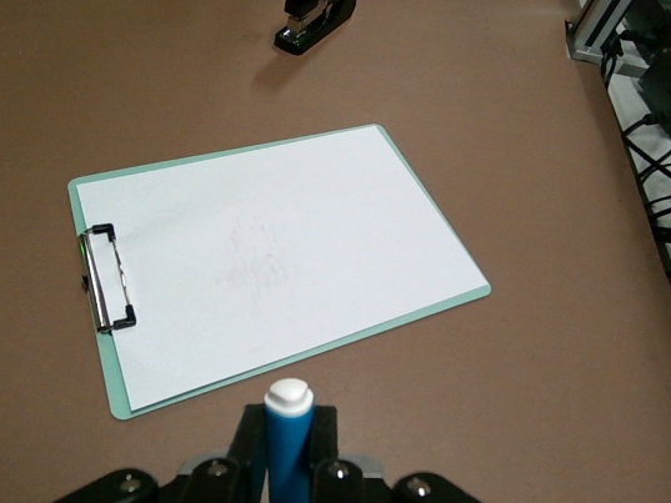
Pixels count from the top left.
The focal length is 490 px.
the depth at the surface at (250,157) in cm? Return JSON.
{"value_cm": 46.1}
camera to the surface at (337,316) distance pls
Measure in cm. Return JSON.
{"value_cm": 37.6}
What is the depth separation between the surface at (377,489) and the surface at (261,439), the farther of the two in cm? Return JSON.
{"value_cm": 2.4}
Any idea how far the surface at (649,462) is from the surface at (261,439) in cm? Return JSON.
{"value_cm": 34.0}
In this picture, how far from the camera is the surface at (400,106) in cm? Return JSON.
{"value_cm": 54.9}
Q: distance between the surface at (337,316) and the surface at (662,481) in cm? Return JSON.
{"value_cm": 26.0}
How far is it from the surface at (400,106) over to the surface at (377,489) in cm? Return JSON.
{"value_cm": 48.9}
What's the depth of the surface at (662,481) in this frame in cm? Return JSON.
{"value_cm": 34.4}
